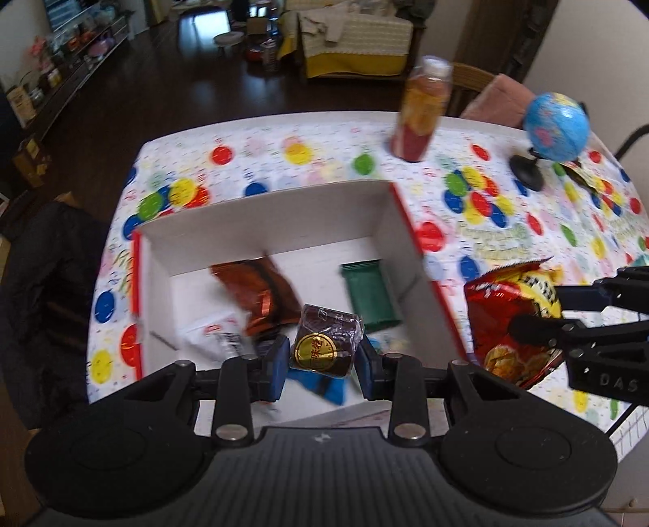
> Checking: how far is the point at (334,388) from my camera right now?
Estimated at 29.4cm.
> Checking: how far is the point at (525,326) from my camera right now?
Estimated at 15.5cm.
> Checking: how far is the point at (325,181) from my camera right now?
Estimated at 45.0cm.
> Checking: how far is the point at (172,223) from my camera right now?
Estimated at 28.3cm.
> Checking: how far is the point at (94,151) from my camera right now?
Estimated at 147.9cm.
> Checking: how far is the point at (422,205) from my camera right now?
Estimated at 44.4cm.
